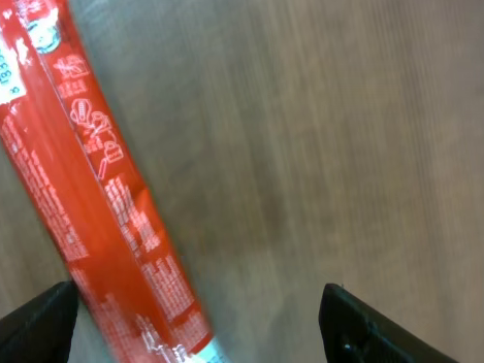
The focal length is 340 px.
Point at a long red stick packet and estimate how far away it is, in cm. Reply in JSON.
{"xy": [7, 32], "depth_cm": 8.1}
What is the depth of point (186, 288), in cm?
10.2
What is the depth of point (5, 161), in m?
0.091
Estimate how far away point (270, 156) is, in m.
0.113
